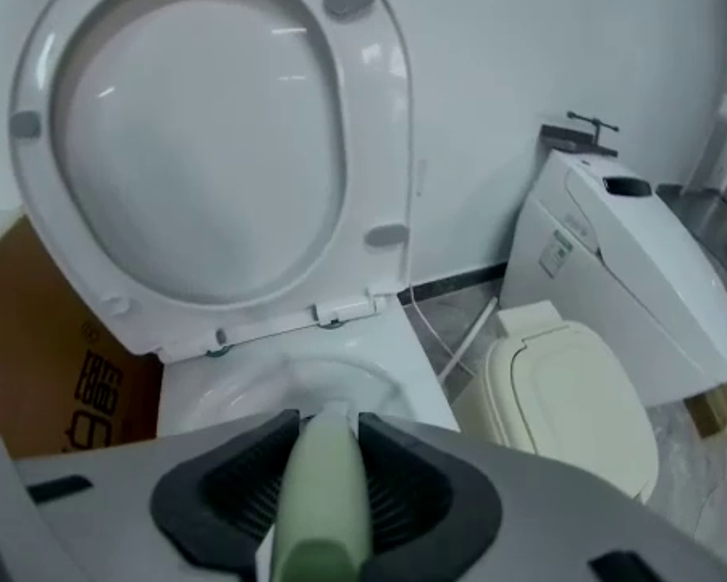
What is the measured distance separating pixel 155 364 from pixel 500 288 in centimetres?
99.8

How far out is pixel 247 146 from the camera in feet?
0.54

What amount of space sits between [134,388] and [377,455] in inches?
16.24

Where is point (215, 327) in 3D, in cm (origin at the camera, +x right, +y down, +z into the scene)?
(-17.7, 4.4, 25.9)

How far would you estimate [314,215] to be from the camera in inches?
8.54

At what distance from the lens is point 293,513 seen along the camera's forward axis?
0.06 m

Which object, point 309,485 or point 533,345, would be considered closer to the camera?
point 309,485

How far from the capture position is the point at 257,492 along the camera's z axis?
70 mm

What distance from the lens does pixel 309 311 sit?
290 millimetres

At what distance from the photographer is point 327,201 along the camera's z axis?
210 millimetres

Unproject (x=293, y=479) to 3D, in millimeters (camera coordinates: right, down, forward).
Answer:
(-25, 73, 77)

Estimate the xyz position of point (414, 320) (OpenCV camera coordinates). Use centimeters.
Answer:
(15.8, 9.2, 75.2)

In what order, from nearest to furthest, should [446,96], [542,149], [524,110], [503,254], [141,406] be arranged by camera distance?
[141,406] < [446,96] < [524,110] < [542,149] < [503,254]

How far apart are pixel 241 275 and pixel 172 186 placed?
10.8 cm

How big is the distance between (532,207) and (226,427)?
28.50 inches

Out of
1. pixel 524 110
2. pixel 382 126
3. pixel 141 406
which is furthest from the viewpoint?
pixel 524 110

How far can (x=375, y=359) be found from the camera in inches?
11.48

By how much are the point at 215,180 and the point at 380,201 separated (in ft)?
0.47

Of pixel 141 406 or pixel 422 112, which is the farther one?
pixel 422 112

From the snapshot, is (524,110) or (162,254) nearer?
(162,254)

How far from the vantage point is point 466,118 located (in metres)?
0.42

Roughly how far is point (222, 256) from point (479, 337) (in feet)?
2.32

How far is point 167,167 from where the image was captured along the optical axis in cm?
14.7
